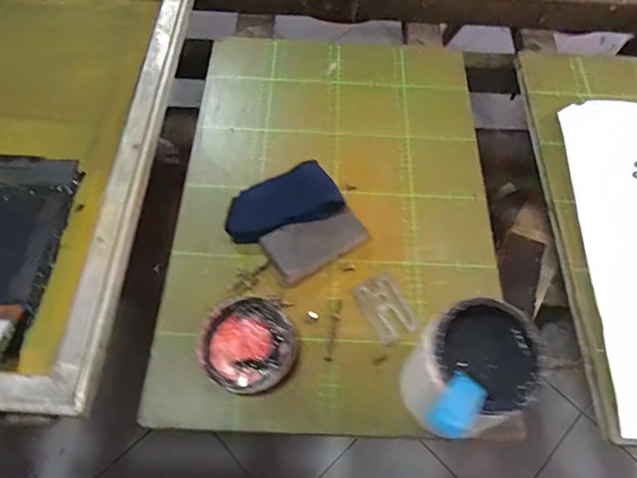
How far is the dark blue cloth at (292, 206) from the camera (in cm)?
63.0
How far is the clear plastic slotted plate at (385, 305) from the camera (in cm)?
58.5
